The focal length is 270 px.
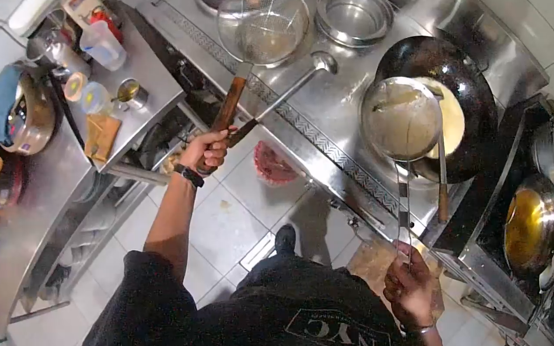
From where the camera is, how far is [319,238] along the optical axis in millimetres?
1472

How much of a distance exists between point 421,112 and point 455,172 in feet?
1.44

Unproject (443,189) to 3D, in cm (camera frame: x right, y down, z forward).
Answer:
(42.9, 5.5, 60.5)

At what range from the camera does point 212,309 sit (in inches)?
15.90

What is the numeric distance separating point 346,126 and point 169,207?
60.3 centimetres

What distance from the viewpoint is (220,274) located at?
1463mm

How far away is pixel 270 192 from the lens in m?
1.41

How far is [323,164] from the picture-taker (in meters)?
0.80

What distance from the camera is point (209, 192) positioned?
1518 millimetres

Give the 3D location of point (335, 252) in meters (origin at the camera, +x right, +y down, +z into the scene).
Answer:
(0.320, 0.454, 1.448)

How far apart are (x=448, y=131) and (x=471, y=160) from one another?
0.553 ft

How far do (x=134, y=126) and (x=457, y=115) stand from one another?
1.04 meters

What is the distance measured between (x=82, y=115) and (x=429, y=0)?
143.4 centimetres

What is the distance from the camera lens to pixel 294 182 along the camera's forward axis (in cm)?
132.8

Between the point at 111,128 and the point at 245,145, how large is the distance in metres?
0.80

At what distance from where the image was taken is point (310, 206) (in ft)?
4.72

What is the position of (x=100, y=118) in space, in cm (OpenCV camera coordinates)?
(-58.7, -15.8, 73.9)

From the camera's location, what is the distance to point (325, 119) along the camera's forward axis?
2.773 feet
